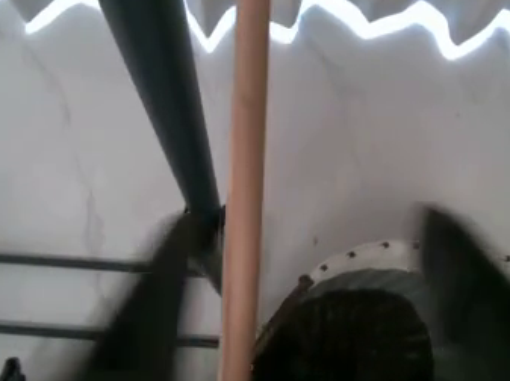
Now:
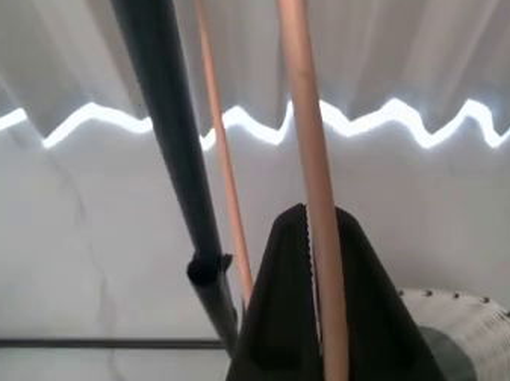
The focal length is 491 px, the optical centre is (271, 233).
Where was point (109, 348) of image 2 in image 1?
[95, 268]
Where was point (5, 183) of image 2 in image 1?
out of view
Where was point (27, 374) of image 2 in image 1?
[9, 289]
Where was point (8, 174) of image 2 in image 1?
out of view
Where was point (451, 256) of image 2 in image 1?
[464, 195]
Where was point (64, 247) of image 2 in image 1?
[47, 156]
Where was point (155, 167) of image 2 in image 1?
hidden
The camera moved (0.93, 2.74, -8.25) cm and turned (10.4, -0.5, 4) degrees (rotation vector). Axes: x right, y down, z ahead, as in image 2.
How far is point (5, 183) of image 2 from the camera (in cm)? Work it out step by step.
Same point in image 1: out of view, so can't triangulate
Depth by eye ≈ 120.7 cm
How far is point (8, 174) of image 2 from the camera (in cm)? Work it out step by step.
Same point in image 1: out of view, so can't triangulate
Depth by eye ≈ 121.4 cm
